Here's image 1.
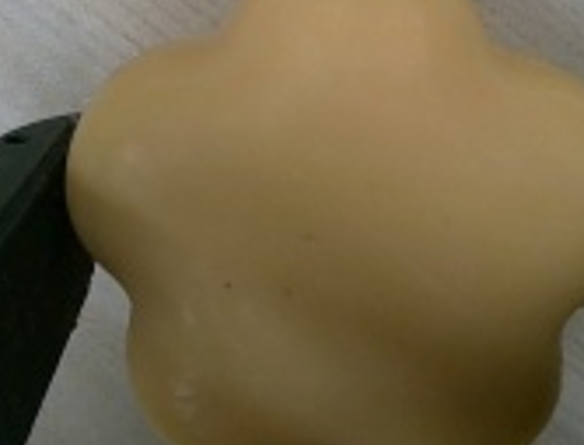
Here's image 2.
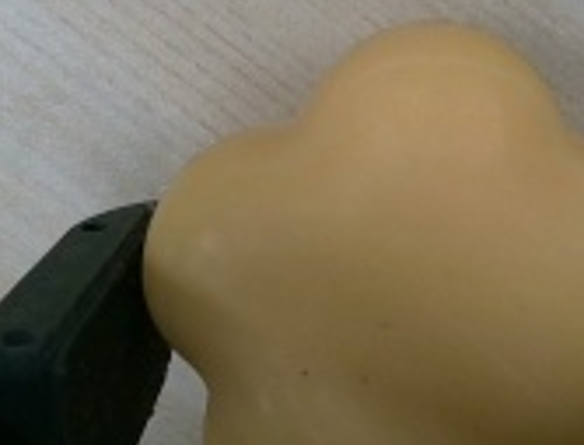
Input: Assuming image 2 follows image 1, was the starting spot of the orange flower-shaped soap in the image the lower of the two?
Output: no
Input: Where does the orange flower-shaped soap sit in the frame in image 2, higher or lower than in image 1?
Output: lower
